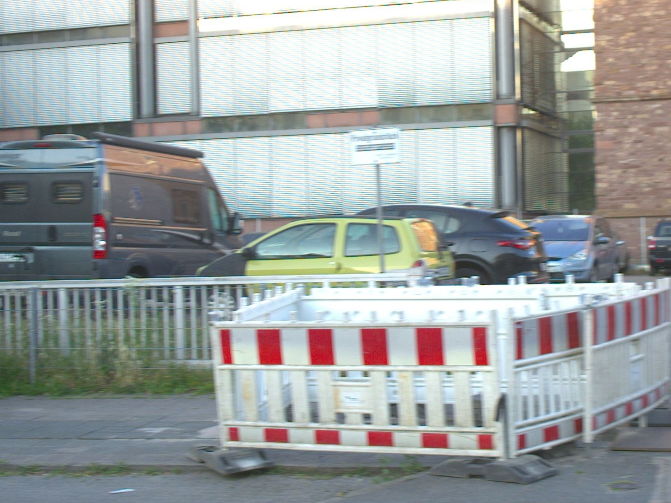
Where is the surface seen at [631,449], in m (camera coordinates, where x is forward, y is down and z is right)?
(10.36, 1.41, 2.11)

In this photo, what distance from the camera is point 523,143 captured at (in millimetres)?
51100

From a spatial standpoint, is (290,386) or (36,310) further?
(36,310)

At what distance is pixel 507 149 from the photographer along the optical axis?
167 feet

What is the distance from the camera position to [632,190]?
49762 mm

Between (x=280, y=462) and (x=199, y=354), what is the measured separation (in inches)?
201

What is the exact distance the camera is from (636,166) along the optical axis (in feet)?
163

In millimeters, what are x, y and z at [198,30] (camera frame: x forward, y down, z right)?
(55713, -8406, -5242)

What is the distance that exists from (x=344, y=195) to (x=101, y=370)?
125 ft

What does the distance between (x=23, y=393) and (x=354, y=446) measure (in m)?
6.08

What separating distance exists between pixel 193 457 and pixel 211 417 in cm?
212

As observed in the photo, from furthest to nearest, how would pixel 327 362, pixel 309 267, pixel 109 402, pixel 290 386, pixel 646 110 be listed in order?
pixel 646 110 > pixel 309 267 > pixel 109 402 > pixel 290 386 > pixel 327 362

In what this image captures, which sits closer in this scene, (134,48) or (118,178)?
(118,178)

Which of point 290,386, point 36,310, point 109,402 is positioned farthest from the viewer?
point 36,310

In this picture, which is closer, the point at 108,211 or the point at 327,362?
the point at 327,362

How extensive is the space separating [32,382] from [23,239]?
204 inches

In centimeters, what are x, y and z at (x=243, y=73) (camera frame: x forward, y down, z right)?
(5416, -659, -341)

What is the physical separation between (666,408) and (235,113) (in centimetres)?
4400

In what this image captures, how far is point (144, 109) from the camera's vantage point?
183 feet

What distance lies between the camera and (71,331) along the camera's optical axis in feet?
51.0

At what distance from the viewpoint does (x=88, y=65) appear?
2218 inches

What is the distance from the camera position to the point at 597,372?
32.7 feet

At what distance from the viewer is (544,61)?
5298 centimetres
